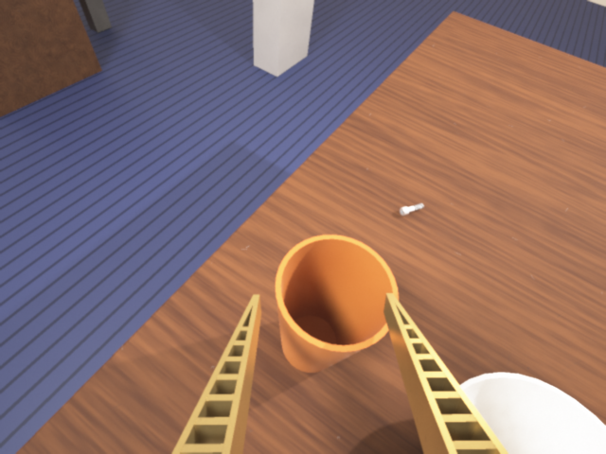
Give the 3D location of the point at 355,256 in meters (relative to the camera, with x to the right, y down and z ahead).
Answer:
(0.033, 0.019, 0.203)

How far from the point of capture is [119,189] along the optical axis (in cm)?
119.3

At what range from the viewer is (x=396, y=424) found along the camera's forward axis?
243 millimetres

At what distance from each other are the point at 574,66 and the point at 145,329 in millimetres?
843

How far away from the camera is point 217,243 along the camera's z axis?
111.2 centimetres

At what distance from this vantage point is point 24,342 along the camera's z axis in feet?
2.858

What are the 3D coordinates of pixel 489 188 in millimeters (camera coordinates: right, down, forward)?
(232, -48, 401)

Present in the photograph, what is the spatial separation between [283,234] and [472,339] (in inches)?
7.84

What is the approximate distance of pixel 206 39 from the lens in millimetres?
1862

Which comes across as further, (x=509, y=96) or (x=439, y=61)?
(x=439, y=61)

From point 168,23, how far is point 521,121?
2102mm

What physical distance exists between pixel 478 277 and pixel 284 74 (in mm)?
1700

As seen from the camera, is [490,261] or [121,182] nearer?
[490,261]

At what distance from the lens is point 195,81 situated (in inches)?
63.77

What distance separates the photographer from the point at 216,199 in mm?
1220

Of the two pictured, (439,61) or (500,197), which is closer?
(500,197)

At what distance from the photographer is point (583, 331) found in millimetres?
305

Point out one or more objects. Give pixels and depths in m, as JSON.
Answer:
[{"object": "cup", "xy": [330, 301], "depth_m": 0.252}, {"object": "bolt", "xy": [410, 209], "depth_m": 0.357}]
